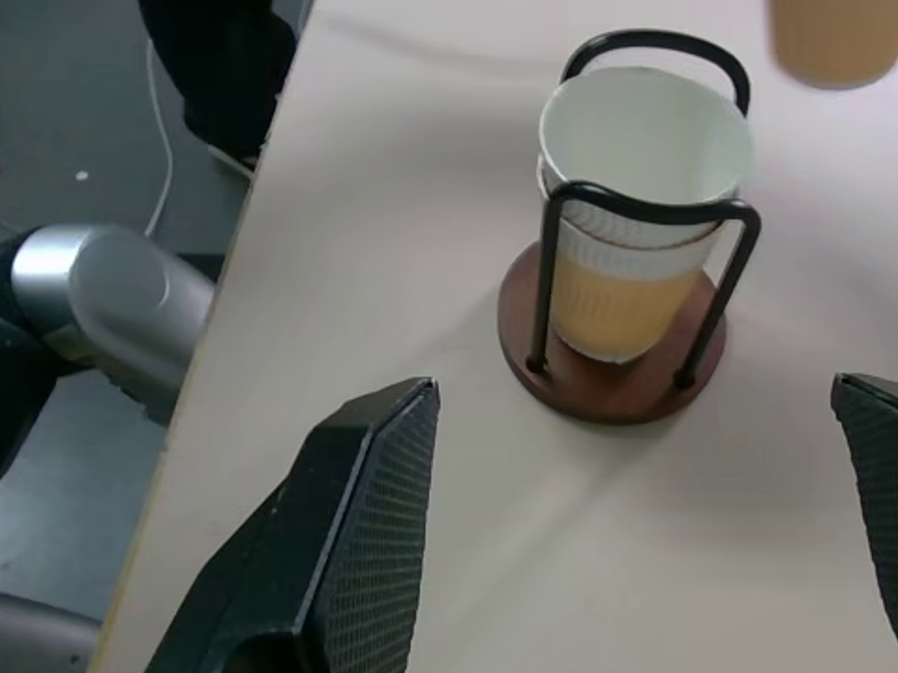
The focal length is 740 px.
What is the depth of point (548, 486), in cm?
30.1
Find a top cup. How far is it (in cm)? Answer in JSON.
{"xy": [649, 135], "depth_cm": 27.0}
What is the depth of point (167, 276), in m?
0.477
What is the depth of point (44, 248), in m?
0.429
